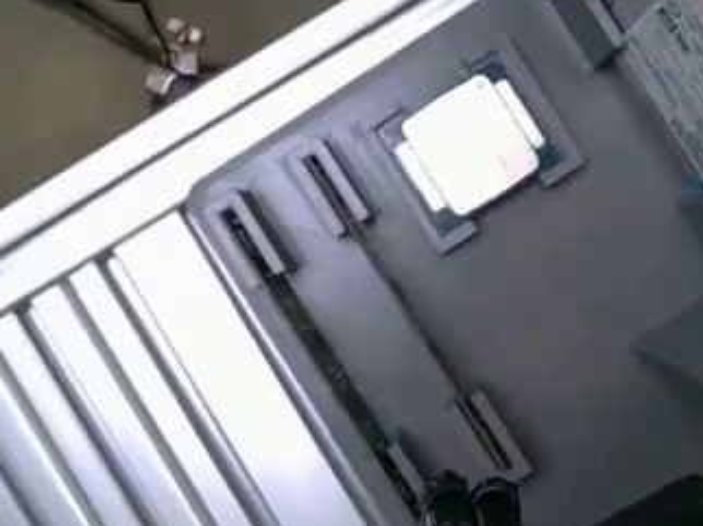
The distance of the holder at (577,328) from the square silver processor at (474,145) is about 8.0 cm.
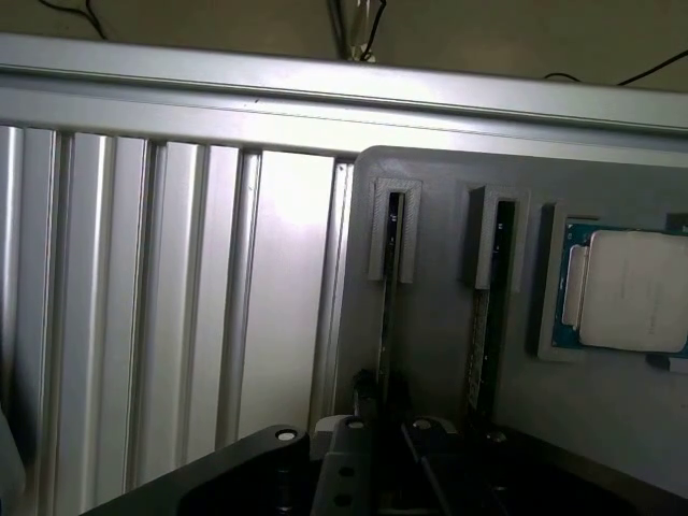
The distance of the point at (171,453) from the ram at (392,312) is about 11.9 cm.
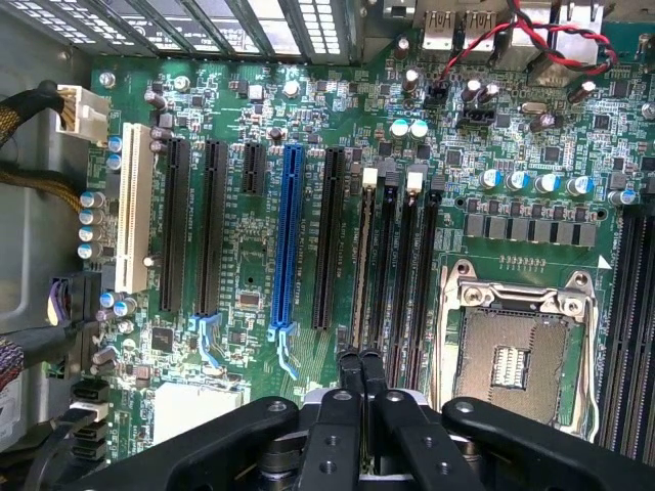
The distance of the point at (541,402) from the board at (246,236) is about 17.1 cm.
